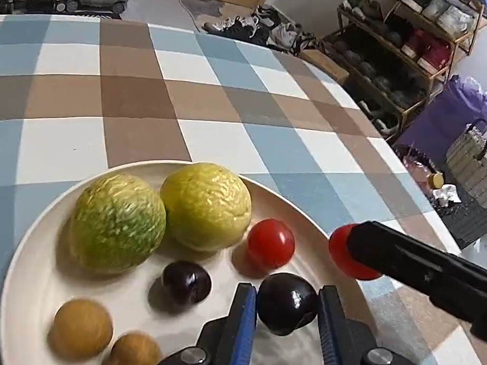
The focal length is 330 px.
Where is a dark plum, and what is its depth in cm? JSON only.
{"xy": [288, 302], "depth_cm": 12.0}
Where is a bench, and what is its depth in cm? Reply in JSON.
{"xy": [125, 91], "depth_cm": 24.9}
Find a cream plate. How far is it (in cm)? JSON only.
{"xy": [26, 281], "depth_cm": 10.8}
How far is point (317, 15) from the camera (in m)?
2.06
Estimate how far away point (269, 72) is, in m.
0.41
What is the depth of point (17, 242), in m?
0.13
